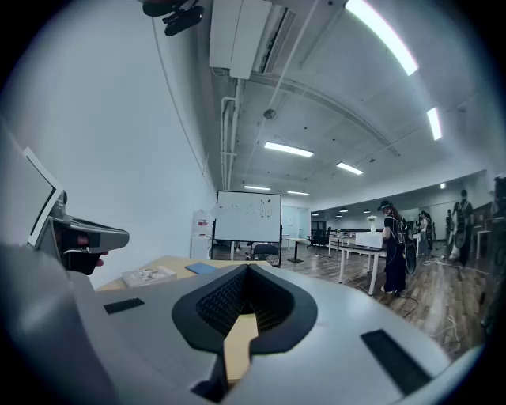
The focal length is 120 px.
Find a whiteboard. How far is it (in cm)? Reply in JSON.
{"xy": [249, 217], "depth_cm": 210.4}
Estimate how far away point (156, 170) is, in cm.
78.9
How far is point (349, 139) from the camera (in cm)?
253.0
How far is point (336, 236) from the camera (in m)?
3.877
